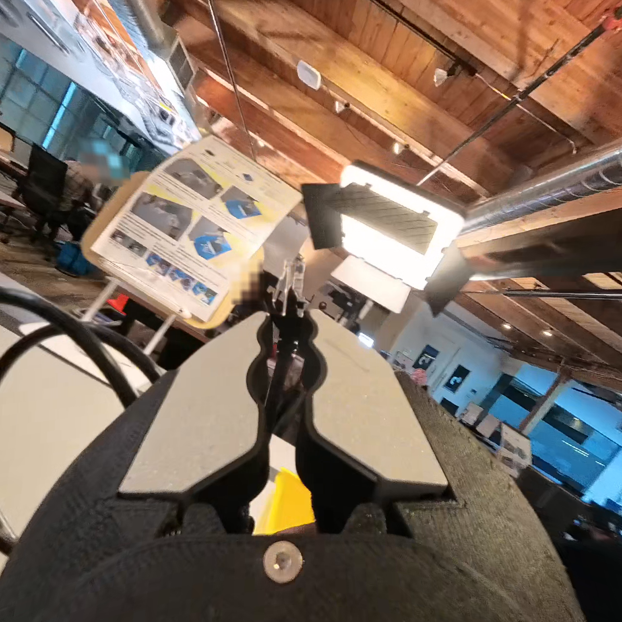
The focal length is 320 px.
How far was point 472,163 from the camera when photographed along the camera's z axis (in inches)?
136.58

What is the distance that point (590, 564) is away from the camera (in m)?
1.42

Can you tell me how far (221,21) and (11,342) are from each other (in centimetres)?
499.2

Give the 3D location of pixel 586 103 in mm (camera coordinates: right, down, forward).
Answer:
(1690, -1265, 2261)

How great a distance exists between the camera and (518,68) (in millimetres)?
2236

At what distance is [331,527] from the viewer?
0.516ft

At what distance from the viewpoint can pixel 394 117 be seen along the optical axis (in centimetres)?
339.4

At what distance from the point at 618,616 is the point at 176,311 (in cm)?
146.6

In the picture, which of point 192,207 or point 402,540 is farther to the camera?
point 192,207

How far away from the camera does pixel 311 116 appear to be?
4.53 metres

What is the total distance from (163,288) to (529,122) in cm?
351.7

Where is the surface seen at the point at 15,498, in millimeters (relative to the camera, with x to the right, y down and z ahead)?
(-292, 185, 284)

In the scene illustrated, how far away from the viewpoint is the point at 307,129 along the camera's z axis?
455.0cm

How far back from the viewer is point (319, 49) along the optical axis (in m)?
3.32

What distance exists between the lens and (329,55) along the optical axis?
3.32 m

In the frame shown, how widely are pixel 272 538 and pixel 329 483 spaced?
0.02 m

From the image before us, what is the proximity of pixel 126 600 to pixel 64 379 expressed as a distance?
0.59 m

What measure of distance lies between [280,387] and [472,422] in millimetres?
5634

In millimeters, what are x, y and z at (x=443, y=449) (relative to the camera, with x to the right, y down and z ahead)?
(29, 31, 72)
